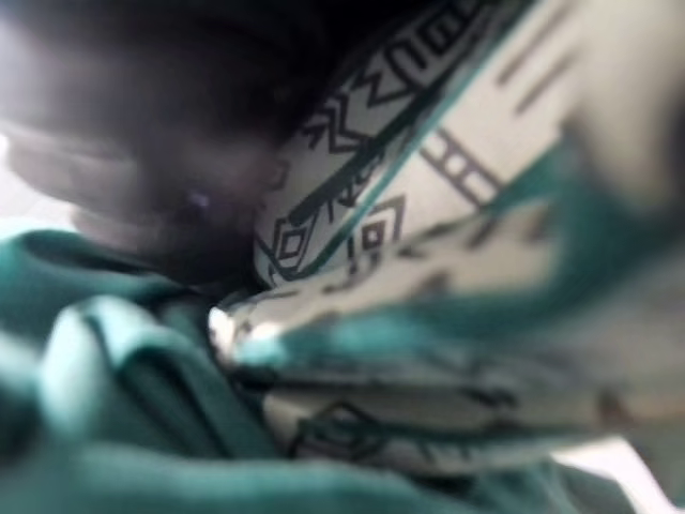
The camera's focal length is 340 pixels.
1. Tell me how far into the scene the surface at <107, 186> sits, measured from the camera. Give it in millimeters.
The camera is 67mm from the surface at <107, 186>.
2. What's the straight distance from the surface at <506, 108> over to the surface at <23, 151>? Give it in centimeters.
About 9.3cm.
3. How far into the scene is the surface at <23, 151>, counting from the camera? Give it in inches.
It's roughly 2.5in from the lens.
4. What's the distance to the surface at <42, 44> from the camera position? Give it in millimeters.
47mm from the camera.
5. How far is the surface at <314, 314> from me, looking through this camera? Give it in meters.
Around 0.047m.
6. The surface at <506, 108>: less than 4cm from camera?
no
